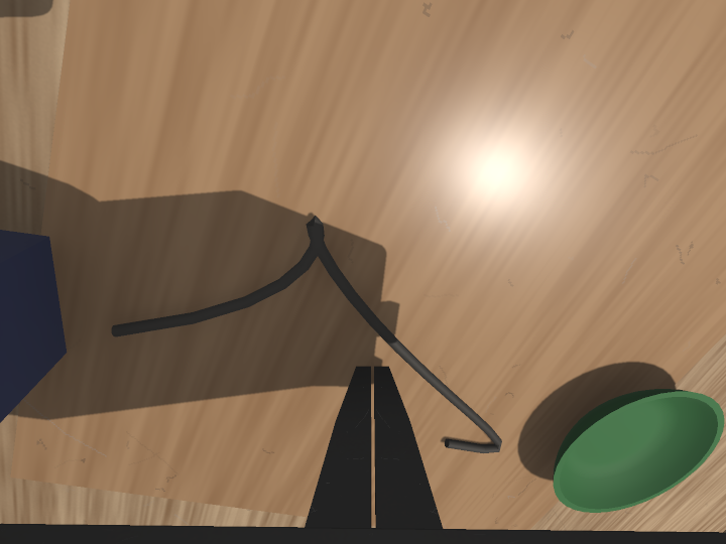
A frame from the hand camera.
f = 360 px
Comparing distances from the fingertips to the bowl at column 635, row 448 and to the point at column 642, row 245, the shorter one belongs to the point at column 642, row 245.
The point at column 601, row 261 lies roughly 0.096 m from the fingertips.
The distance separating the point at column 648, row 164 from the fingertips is 0.121 m.
